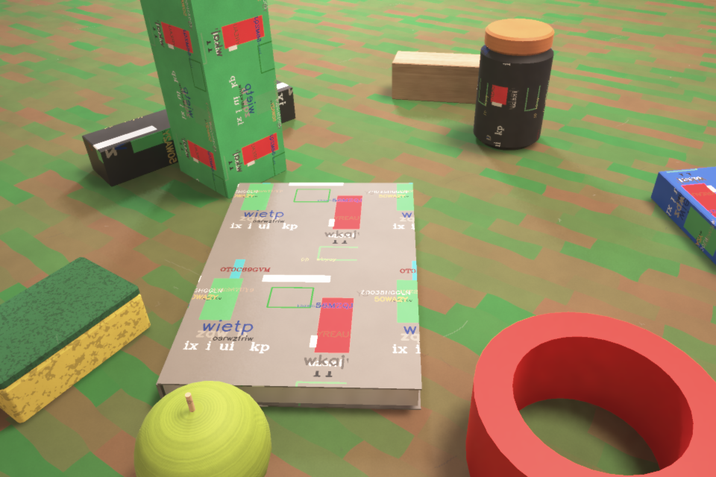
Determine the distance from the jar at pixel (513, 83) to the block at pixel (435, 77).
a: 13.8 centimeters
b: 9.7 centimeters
a
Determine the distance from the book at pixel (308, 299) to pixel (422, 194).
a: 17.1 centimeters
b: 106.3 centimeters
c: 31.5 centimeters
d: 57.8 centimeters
a
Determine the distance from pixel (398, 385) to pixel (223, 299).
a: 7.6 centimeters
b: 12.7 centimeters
b
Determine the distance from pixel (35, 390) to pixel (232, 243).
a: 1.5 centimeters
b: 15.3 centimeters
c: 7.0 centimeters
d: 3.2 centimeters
b
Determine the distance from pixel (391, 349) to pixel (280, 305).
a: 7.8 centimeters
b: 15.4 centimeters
a
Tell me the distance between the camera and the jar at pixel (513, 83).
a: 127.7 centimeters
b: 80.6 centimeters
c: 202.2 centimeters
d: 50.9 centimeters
d
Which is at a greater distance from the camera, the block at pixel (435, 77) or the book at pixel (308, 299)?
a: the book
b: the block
b
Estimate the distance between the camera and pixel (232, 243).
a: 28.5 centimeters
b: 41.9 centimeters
b
